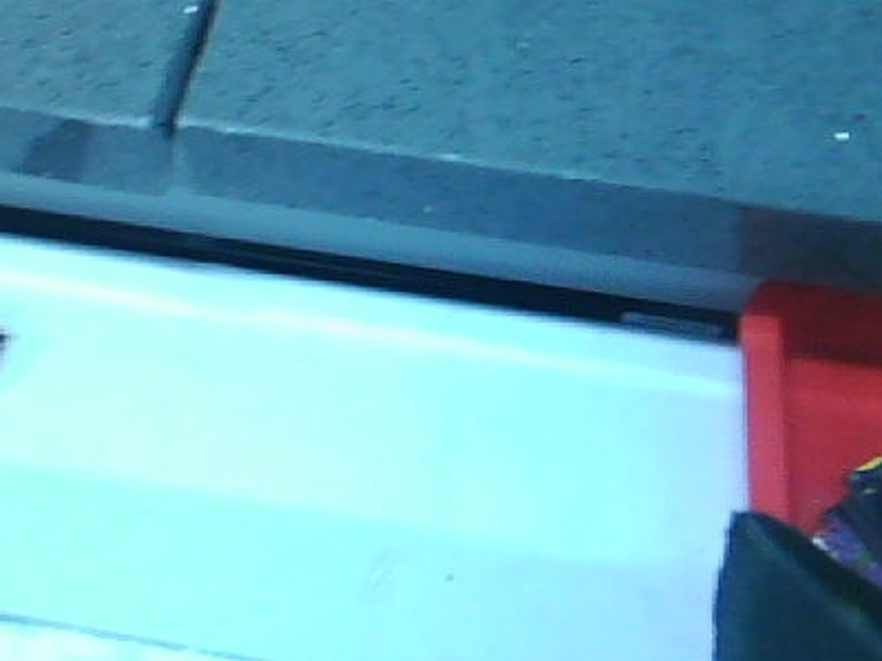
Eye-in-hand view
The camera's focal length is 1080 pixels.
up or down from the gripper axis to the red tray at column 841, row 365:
down
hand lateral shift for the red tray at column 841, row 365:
0.187 m to the right
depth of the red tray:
0.411 m
